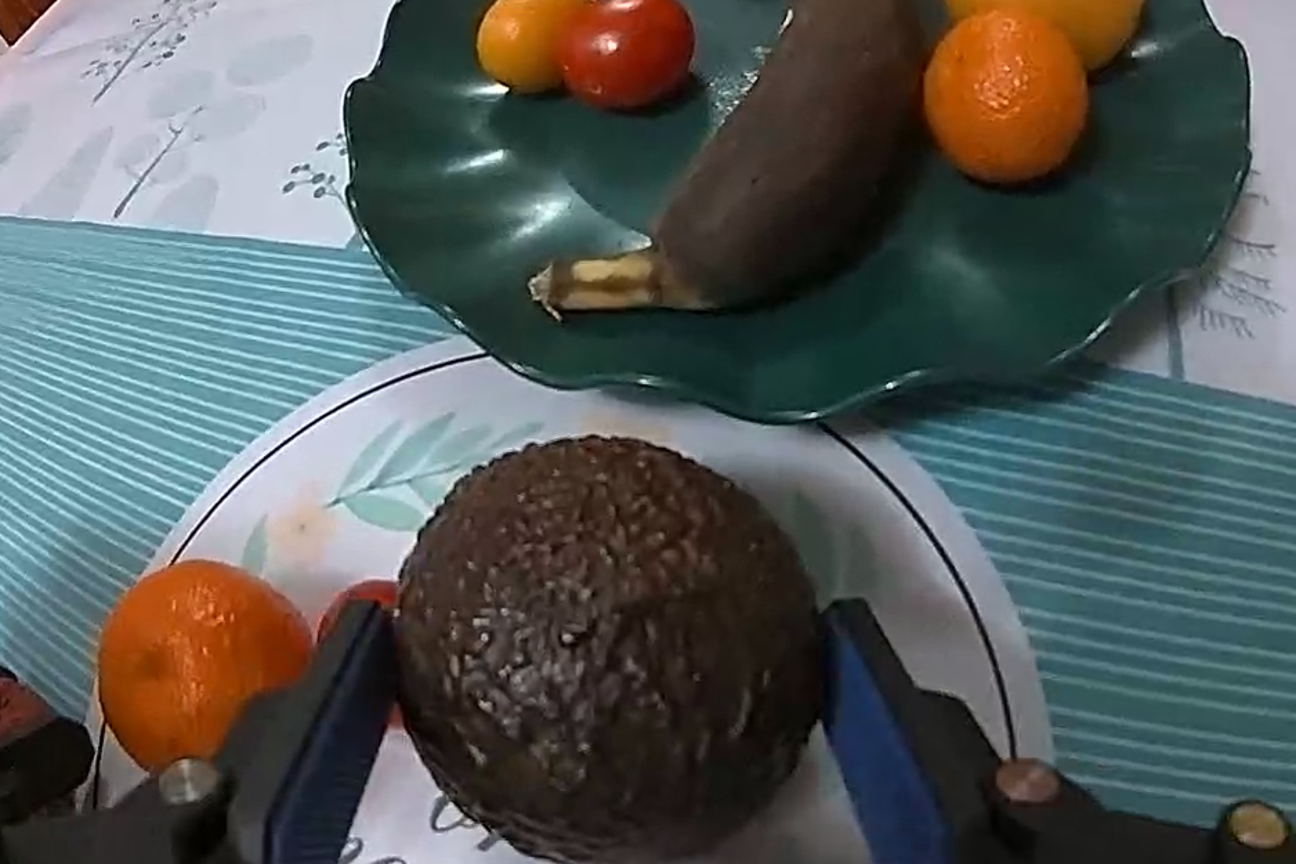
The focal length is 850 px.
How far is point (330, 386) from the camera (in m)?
0.198
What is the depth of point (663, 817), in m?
0.093
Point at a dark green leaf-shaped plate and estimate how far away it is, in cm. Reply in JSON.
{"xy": [474, 187], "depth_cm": 20.8}
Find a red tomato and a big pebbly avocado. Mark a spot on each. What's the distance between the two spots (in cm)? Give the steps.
Red tomato: pixel (627, 50), depth ≈ 19.9 cm
Big pebbly avocado: pixel (612, 661), depth ≈ 9.3 cm
Gap across the image ≈ 11.6 cm
Depth gap = 19.9 - 9.3 = 10.6 cm
Straight-line distance = √(gap across the image² + depth gap²) = √(11.6² + 10.6²) = 15.7 cm
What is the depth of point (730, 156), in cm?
16.4
